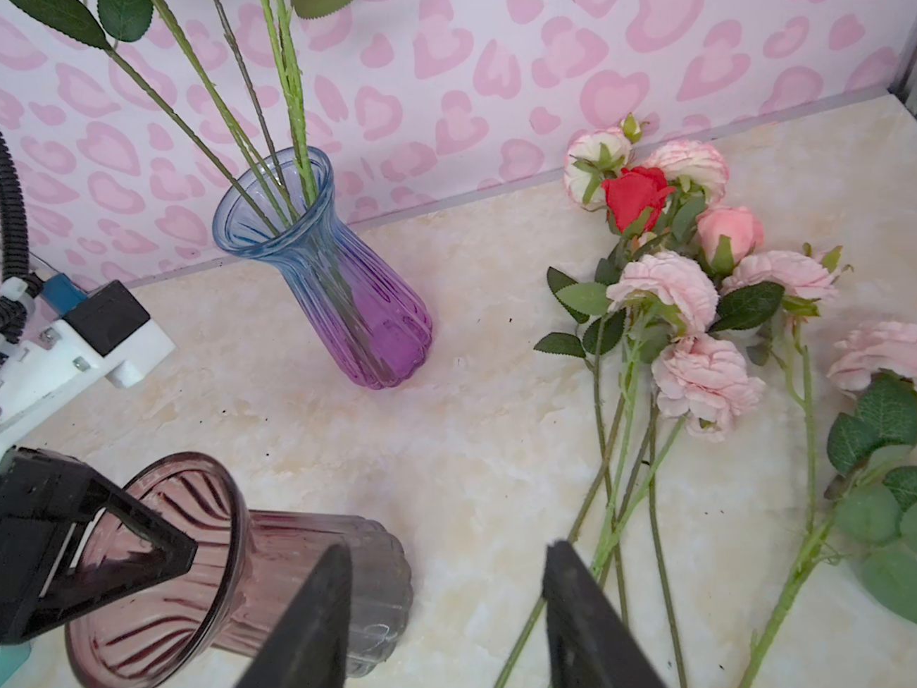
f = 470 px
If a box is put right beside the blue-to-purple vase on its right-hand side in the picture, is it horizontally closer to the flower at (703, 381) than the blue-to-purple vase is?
Yes
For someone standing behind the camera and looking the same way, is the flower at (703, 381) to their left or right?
Right
